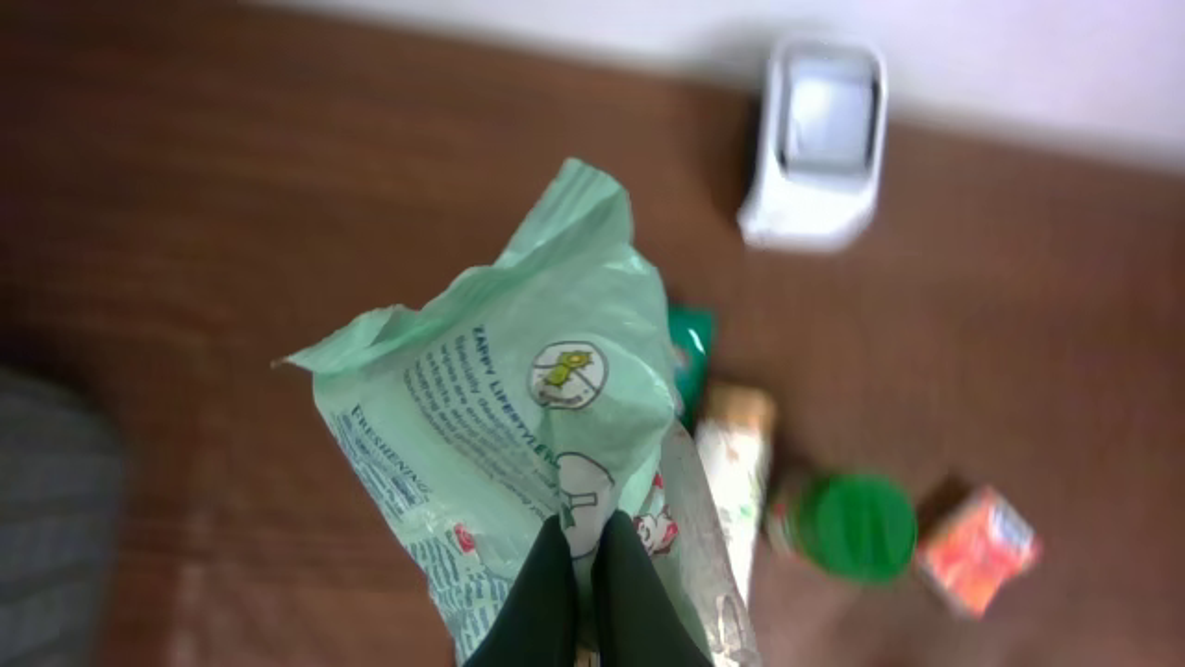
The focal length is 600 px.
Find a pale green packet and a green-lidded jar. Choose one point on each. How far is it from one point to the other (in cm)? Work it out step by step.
Pale green packet: pixel (495, 395), depth ~ 10.0 cm
Green-lidded jar: pixel (841, 519), depth ~ 35.8 cm
Offset across the image ~ 19.3 cm
Depth offset = 35.8 - 10.0 = 25.8 cm
Straight-line distance = sqrt(offset across the image**2 + depth offset**2) = sqrt(19.3**2 + 25.8**2) = 32.2 cm
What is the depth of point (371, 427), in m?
0.11
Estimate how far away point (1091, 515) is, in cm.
46.9
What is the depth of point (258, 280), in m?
0.43
